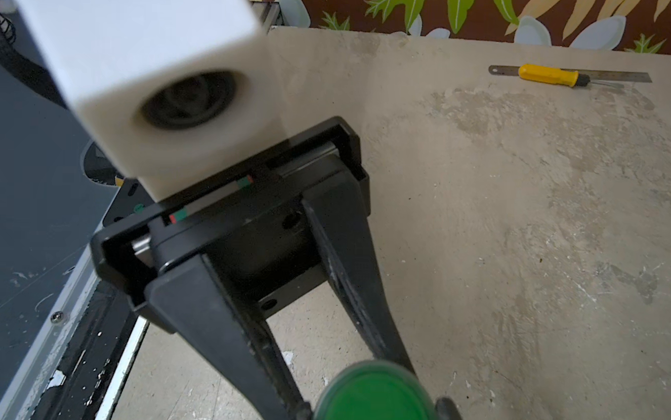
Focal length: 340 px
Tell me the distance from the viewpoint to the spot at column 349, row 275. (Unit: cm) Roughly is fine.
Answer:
11 centimeters
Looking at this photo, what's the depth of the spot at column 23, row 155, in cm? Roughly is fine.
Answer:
44 centimeters
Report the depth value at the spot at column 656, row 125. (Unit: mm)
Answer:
397 millimeters
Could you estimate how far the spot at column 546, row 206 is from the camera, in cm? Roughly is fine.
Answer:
35 centimeters
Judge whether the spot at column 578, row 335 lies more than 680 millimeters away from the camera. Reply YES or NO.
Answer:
NO
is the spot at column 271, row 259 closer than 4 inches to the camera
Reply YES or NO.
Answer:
NO
